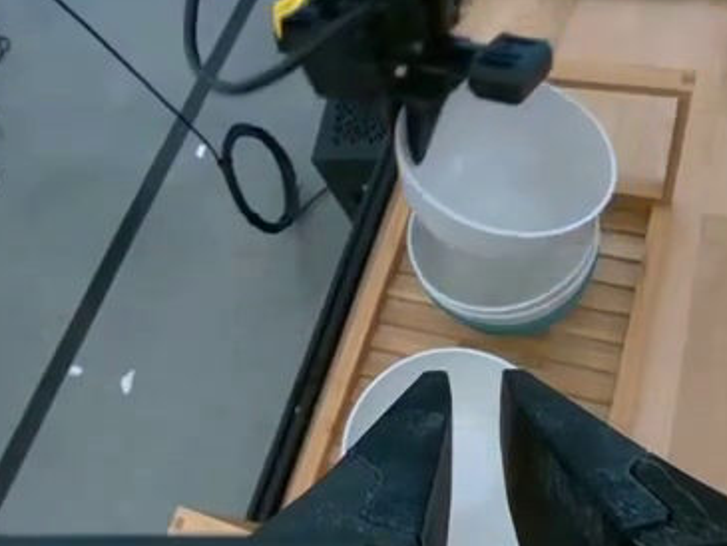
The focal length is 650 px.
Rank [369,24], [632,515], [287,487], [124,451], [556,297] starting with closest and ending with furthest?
[632,515]
[369,24]
[556,297]
[287,487]
[124,451]

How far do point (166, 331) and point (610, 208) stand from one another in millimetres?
1369

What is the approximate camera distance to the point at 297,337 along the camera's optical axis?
1582 mm

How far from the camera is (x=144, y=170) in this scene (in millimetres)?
2018

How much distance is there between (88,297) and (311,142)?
750mm

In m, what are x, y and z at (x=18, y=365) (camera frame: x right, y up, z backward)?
(-0.919, -0.250, -1.816)

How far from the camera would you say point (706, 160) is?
0.582 meters

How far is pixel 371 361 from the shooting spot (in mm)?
588

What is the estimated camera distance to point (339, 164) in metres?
1.080

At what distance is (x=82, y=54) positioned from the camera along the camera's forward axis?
7.792 ft

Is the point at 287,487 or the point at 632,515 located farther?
the point at 287,487

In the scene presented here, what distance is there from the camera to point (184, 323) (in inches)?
67.31

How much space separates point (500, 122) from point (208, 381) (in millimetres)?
1275

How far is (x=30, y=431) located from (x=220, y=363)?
52.7 cm

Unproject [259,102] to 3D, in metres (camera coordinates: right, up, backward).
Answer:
(-0.307, 0.514, -2.005)

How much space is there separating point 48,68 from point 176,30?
49.4 cm

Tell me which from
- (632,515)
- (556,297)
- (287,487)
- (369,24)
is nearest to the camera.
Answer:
(632,515)

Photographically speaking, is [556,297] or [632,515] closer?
[632,515]

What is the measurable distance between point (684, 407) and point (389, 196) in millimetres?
340

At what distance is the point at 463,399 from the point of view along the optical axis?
0.493 metres

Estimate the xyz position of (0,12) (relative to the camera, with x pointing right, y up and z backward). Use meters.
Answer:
(-1.387, 1.000, -2.642)

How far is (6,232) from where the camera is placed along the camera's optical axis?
81.52 inches
